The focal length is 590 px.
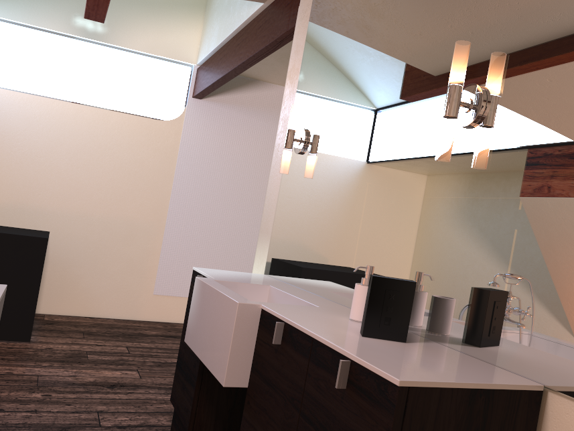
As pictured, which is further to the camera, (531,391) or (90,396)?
(90,396)

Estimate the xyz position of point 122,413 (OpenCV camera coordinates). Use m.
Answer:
(-0.87, 1.05, 3.17)

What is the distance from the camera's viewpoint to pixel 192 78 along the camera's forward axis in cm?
584

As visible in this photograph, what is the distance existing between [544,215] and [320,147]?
138 centimetres

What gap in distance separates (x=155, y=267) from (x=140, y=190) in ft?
2.47

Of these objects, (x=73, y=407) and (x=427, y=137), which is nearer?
(x=427, y=137)

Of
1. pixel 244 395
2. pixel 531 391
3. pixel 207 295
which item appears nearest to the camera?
pixel 531 391

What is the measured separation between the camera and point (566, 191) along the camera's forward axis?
128 cm

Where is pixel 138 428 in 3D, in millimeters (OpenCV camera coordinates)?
(-747, 1072, 2991)

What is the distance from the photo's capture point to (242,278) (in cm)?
262

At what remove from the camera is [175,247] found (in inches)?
229

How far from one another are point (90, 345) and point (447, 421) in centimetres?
385

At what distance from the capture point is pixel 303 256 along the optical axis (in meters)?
2.56

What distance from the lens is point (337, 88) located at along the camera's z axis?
254 centimetres

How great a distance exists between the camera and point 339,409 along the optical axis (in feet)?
4.33

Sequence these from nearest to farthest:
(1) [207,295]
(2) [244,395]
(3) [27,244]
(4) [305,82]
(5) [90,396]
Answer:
(1) [207,295]
(2) [244,395]
(4) [305,82]
(5) [90,396]
(3) [27,244]

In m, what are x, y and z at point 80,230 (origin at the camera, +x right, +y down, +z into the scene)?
(-1.89, 0.14, 5.51)

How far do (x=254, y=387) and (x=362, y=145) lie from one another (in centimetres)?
97

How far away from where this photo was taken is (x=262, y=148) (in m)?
6.09

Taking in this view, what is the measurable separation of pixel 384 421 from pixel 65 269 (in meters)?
4.86

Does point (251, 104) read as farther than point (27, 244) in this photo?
Yes

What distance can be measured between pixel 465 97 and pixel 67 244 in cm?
460

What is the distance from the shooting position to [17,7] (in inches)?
209
